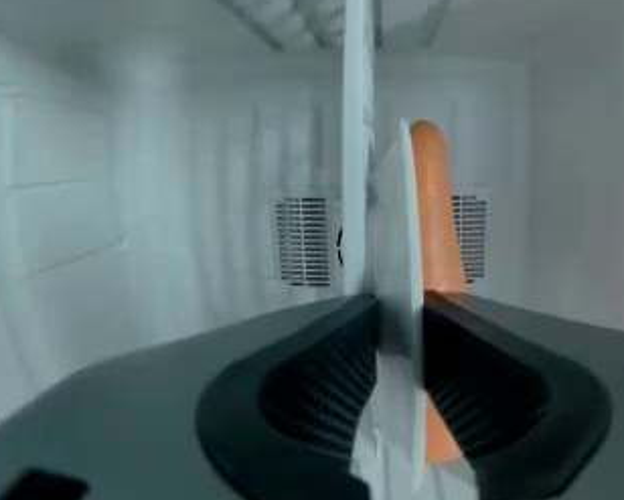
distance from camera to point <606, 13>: 8 cm.
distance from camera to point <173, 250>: 33 cm.
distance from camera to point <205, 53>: 23 cm.
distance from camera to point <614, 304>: 13 cm.
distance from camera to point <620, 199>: 11 cm.
